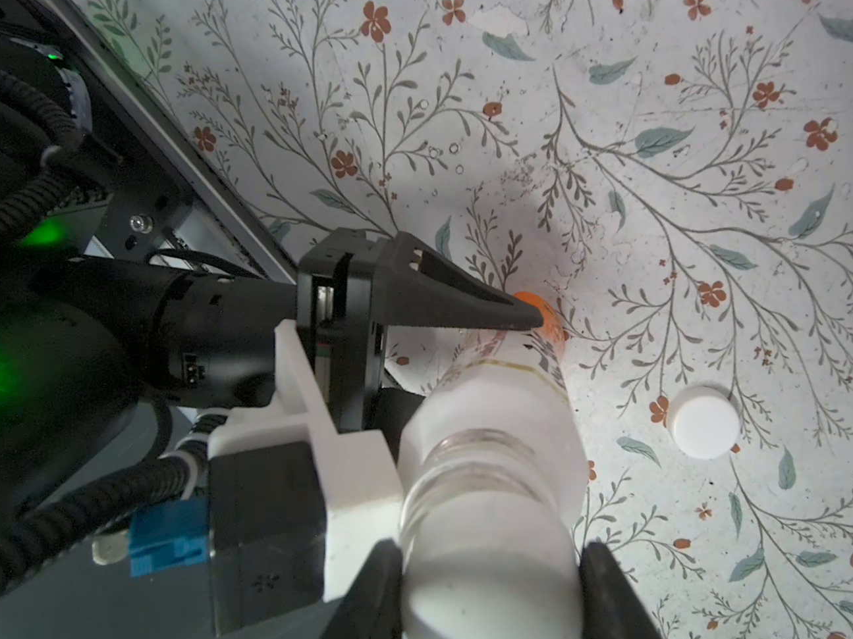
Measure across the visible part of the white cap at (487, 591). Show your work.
Actual size ≈ 3.6 cm
Opposite edges: (402, 591), (581, 591)
Size in the image = 581 − 402 = 179 px
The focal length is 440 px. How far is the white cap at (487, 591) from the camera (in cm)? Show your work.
Distance = focal length × actual size ÷ size in the image = 440 × 3.6 ÷ 179 = 8.8 cm
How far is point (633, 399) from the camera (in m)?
0.28
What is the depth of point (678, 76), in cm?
24.3
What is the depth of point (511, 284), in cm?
27.5
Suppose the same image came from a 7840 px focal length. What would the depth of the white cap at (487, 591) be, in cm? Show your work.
Distance = focal length × actual size ÷ size in the image = 7840 × 3.6 ÷ 179 = 157.7 cm
